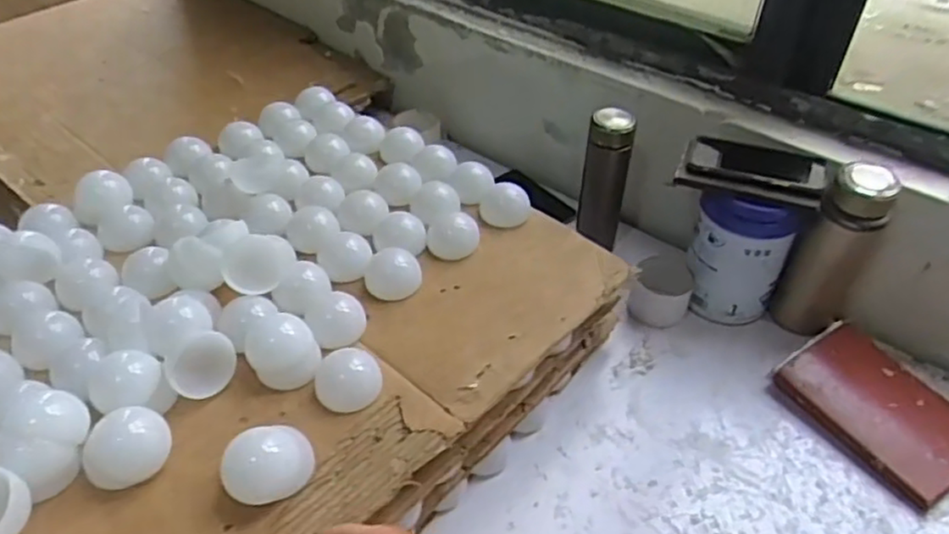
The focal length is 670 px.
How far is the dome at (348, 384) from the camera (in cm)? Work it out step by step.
Endpoints: (313, 380), (382, 380)
True span: about 6.9 cm
Apparent span = 382 - 313 = 69 px
Depth = focal length * true span / apparent span = 670 * 6.9 / 69 = 67.0 cm
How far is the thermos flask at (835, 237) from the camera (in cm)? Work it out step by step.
Endpoints: (876, 164), (790, 331)
True span: about 23.9 cm
Apparent span = sqrt((876 - 790)^2 + (331 - 164)^2) = 188 px
Depth = focal length * true span / apparent span = 670 * 23.9 / 188 = 85.2 cm
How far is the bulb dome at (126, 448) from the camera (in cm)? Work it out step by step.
Endpoints: (83, 448), (171, 448)
True span: about 7.9 cm
Apparent span = 171 - 83 = 88 px
Depth = focal length * true span / apparent span = 670 * 7.9 / 88 = 60.1 cm
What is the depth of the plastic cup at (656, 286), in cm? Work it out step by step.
Endpoints: (660, 254), (660, 328)
True span: about 10.3 cm
Apparent span = 328 - 254 = 74 px
Depth = focal length * true span / apparent span = 670 * 10.3 / 74 = 93.3 cm
